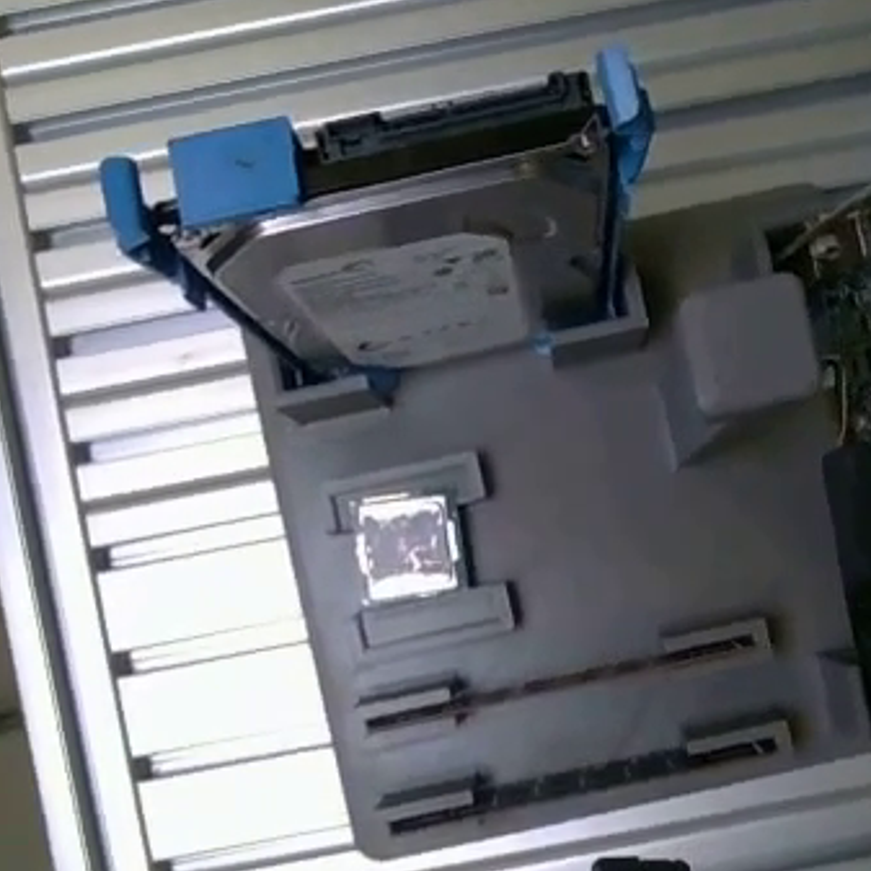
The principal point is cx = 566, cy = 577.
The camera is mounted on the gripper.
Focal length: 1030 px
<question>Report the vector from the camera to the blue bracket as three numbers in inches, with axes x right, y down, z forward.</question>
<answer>(-2.8, -3.4, 8.4)</answer>
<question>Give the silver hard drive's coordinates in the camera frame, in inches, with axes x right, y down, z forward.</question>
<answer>(-1.8, -3.1, 10.7)</answer>
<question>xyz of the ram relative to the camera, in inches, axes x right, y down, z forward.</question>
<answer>(0.3, 2.7, 14.6)</answer>
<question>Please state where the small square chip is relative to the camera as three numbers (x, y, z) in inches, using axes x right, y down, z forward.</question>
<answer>(-2.2, -0.4, 14.1)</answer>
